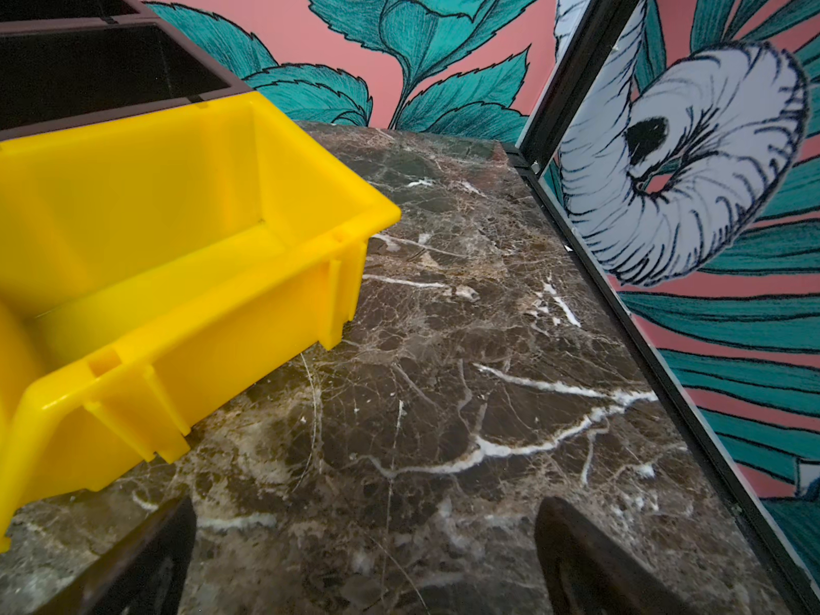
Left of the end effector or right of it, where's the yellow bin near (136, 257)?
left

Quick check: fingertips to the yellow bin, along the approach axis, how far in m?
0.13 m

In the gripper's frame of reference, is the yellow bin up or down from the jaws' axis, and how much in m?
up: 0.03 m

